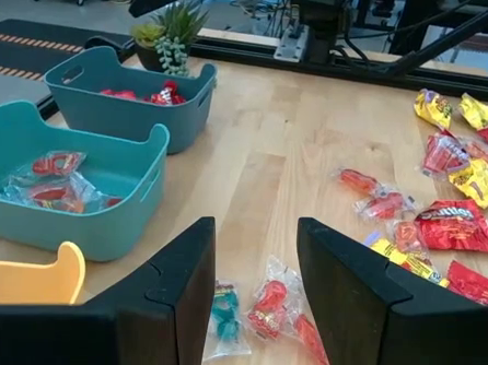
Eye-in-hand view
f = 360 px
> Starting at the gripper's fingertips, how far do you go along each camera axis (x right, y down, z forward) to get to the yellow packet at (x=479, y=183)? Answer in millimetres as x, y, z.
(286, -5, 307)
